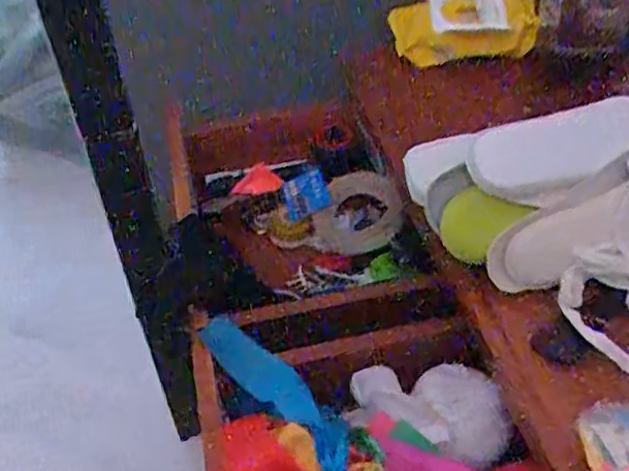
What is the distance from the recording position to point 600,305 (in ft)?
1.753

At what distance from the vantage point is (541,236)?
547 millimetres

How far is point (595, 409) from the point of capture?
45.2 cm

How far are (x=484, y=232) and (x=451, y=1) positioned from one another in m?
0.388

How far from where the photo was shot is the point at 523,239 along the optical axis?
1.803ft

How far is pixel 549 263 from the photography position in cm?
54.6

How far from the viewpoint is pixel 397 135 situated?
89.3cm

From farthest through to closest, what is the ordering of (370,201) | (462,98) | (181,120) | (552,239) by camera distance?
(462,98), (370,201), (552,239), (181,120)

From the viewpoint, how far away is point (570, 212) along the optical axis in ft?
1.783

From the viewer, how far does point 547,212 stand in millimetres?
547

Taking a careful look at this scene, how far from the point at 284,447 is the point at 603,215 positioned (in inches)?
12.20

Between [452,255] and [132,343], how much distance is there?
0.899 feet

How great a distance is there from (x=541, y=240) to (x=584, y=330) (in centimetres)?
7.8

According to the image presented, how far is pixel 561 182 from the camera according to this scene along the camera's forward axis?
0.546m

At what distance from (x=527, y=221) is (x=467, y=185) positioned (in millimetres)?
57

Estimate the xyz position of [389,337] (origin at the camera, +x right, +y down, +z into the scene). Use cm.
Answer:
(6.7, 9.1, 60.0)

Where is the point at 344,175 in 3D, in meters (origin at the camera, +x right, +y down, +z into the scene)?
(0.038, -0.077, 0.849)

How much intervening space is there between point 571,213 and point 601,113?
0.091 metres

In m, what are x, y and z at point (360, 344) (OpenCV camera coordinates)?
(0.042, 0.098, 0.601)

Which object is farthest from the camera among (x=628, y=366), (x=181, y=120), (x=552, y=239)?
(x=552, y=239)

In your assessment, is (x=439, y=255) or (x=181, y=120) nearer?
(x=181, y=120)

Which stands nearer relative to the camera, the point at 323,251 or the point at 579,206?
the point at 579,206

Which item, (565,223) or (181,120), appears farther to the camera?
(565,223)
